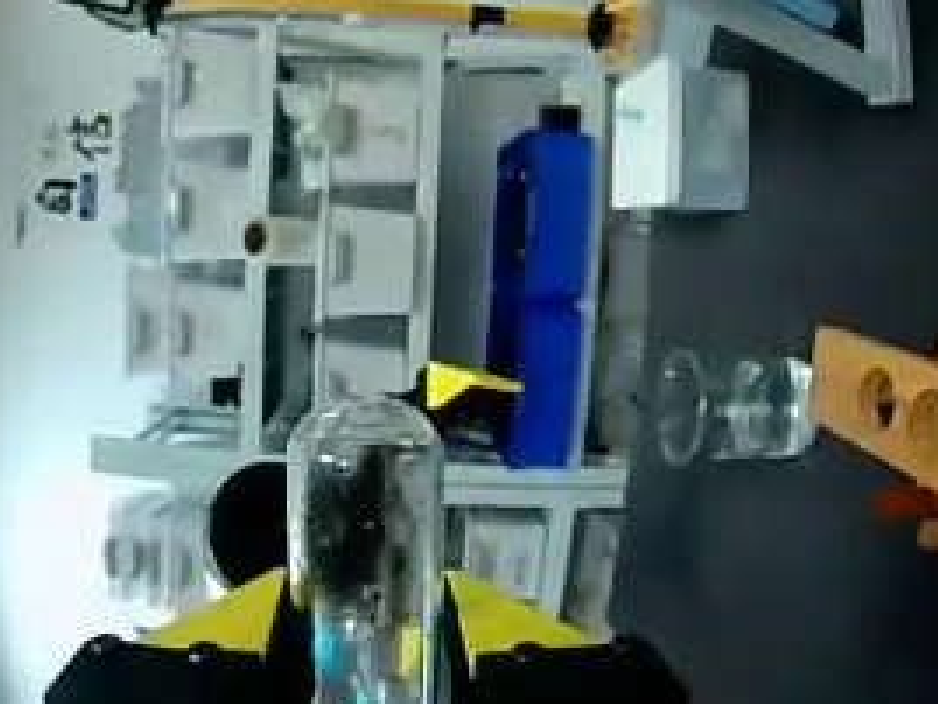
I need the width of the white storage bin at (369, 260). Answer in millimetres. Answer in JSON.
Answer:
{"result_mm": 219}
